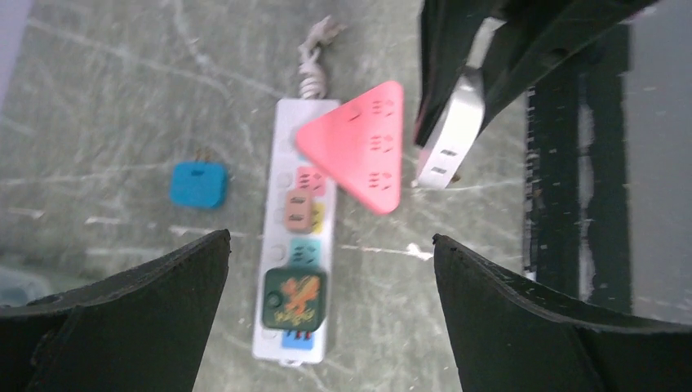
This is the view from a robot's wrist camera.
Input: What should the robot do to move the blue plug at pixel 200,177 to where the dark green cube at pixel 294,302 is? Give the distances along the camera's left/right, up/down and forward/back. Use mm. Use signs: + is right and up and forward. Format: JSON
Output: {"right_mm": 131, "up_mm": -123, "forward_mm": -104}
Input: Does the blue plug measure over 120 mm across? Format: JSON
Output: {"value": false}
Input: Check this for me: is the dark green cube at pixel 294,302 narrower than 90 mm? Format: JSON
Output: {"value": true}
